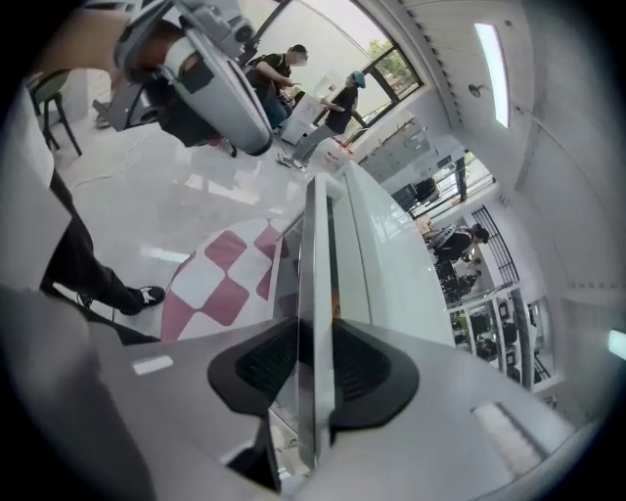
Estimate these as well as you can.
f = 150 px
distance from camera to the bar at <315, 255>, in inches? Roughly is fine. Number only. 4
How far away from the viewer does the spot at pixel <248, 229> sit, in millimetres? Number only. 344
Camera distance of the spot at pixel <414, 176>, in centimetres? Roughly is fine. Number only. 297
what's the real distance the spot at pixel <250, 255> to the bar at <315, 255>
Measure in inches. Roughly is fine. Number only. 10
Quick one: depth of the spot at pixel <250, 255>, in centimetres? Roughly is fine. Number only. 32
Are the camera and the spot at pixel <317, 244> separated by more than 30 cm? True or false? false
